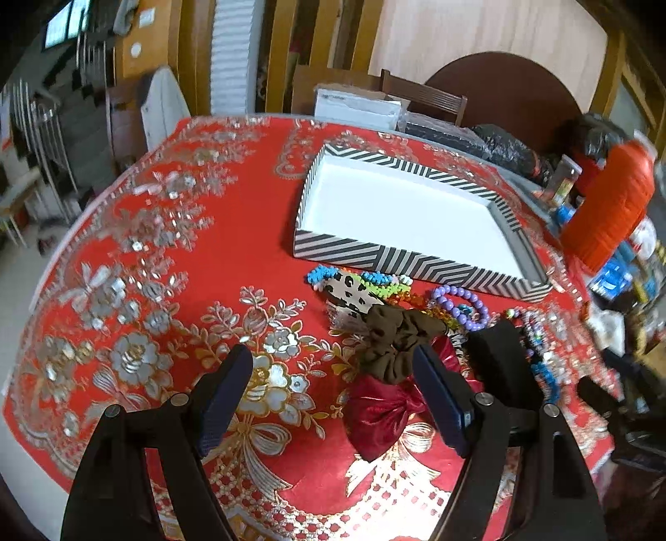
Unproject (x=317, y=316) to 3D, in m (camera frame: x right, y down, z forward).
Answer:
(-0.014, 0.032, 0.215)

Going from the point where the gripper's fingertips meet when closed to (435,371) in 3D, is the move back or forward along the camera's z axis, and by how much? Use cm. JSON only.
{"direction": "back", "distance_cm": 4.6}

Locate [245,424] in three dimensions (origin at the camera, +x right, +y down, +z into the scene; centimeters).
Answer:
(-6.1, 10.0, 14.9)

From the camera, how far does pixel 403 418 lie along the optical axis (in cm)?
15.5

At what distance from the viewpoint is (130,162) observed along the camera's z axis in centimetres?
88.3

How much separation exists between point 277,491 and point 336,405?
0.078 metres

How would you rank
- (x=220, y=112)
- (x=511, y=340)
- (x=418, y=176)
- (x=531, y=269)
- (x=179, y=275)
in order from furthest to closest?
(x=220, y=112), (x=418, y=176), (x=531, y=269), (x=179, y=275), (x=511, y=340)

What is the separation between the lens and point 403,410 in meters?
0.157

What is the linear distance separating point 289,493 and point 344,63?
1300mm

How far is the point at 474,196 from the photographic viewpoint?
0.397 metres

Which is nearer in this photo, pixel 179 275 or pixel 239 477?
pixel 239 477

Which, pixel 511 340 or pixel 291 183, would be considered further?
pixel 291 183

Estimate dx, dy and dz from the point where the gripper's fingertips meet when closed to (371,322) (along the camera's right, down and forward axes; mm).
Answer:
(25, -7, 33)

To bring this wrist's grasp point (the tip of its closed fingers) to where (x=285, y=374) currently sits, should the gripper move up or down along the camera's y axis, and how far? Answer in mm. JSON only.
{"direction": "down", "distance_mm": 36}

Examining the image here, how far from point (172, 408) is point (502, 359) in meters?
0.228

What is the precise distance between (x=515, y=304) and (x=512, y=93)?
1.294m

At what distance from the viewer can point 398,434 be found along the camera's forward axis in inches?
5.86

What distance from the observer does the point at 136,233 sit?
9.51 inches

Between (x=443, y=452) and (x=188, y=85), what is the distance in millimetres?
1372

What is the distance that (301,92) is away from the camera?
0.857 m

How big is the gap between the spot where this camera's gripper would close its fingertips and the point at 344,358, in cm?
7.0

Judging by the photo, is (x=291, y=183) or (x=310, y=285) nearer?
(x=310, y=285)

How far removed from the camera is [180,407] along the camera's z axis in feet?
0.207

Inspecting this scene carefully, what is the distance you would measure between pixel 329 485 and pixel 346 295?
0.484 ft

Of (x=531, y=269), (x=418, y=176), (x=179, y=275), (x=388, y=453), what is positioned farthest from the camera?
(x=418, y=176)

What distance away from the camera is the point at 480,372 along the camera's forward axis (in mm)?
191

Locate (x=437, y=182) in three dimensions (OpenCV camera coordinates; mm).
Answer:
(179, -166, 393)
